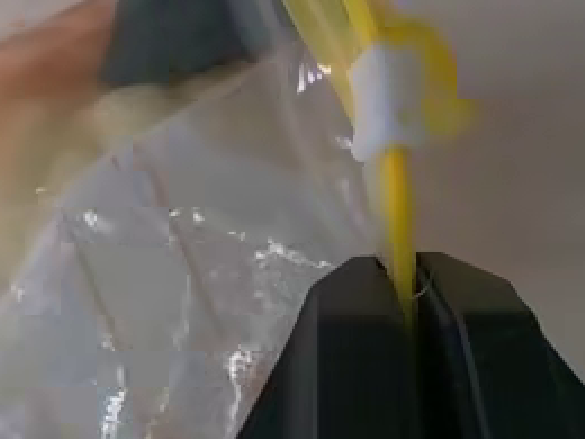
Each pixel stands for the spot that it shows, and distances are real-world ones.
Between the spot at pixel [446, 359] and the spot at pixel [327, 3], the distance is 0.059 m.
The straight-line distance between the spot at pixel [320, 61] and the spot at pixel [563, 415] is 0.062 m.
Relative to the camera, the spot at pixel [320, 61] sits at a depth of 0.116 m.
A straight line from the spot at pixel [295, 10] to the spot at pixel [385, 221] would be 0.038 m long.
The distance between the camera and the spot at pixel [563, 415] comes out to 0.068 m.
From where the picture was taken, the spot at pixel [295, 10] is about 0.120 m away.
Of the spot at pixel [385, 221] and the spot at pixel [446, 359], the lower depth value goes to the spot at pixel [446, 359].
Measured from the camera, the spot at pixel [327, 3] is 0.116 m away.
